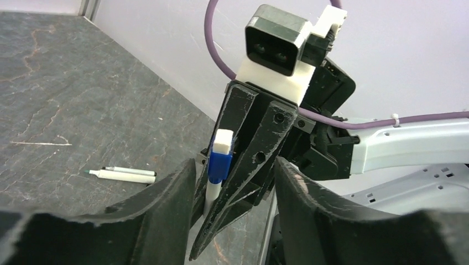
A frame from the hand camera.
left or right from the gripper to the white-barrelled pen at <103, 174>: Left.
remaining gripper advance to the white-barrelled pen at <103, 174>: 0.102 metres.
